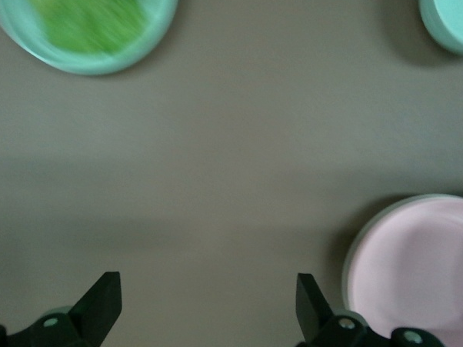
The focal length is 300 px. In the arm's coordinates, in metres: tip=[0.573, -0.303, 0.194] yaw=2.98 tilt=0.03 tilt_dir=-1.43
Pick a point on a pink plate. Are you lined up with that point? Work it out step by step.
Pink plate: pixel (406, 278)
Where the gripper would land: (220, 220)
Gap right in the image ≈ 0.212 m
Gap up in the image ≈ -0.068 m
Image right, in the arm's axes = (cos(yaw), sin(yaw)) = (cos(2.98), sin(2.98)) = (-0.987, 0.161)
Image up, in the arm's axes = (-sin(yaw), cos(yaw)) = (-0.161, -0.987)
Move = gap right * image right + gap up * image up = 0.212 * (-0.987, 0.161) + (-0.068) * (-0.161, -0.987) = (-0.198, 0.101) m
Goal = tip + move = (0.573, -0.303) + (-0.198, 0.101) = (0.375, -0.202) m
Length of the move = sqrt((-0.198)^2 + 0.101^2) = 0.222 m
Lined up (within 0.02 m)? 0.222 >= 0.02, so no
